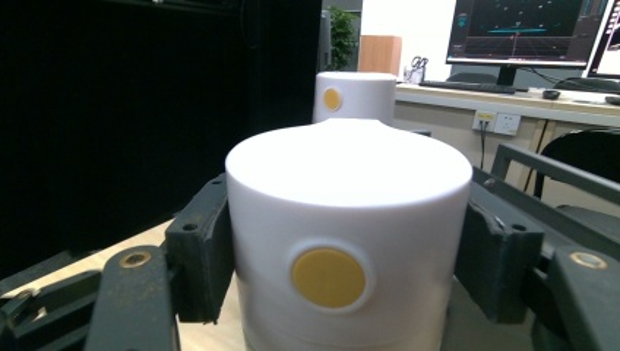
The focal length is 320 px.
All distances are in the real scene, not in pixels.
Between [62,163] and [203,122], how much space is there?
1.901 feet

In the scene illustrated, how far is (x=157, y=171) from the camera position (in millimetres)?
1355

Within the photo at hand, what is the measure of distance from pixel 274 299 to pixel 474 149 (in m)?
1.591

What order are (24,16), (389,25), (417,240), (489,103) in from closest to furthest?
1. (417,240)
2. (24,16)
3. (489,103)
4. (389,25)

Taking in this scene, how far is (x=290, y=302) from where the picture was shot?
70 millimetres

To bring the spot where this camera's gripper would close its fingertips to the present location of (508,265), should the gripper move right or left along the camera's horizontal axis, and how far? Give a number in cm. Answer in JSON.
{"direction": "right", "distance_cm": 3.6}

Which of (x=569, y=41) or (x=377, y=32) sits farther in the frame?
(x=377, y=32)

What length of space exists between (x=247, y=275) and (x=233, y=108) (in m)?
1.603

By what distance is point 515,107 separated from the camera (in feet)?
4.320

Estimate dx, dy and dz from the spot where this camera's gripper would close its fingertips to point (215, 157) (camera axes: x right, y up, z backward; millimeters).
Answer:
(-473, 105, -1478)

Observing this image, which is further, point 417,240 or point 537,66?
point 537,66

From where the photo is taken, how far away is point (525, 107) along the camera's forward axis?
4.267ft

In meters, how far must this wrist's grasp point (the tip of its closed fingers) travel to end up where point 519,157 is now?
0.296

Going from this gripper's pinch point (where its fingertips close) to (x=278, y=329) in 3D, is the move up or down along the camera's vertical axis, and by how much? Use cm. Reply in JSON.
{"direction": "down", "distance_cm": 2.8}

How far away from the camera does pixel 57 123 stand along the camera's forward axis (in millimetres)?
1026

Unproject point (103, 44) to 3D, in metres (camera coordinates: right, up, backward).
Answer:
(-0.693, 0.446, -1.064)

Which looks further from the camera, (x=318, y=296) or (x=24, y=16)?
(x=24, y=16)

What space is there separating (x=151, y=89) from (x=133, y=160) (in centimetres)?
28.6

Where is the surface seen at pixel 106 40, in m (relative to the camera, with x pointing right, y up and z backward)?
(-0.686, 0.462, -1.068)

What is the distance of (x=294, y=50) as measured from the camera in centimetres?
147.1

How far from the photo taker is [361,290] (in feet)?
0.214

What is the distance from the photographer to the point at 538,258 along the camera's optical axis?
0.072 metres

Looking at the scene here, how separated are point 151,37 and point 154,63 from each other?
9.4 centimetres

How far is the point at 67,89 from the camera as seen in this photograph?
102.0 cm

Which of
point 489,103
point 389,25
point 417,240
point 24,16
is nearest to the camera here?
point 417,240

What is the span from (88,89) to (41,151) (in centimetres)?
24.6

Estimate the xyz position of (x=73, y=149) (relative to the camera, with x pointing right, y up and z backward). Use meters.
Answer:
(-0.805, 0.091, -1.082)
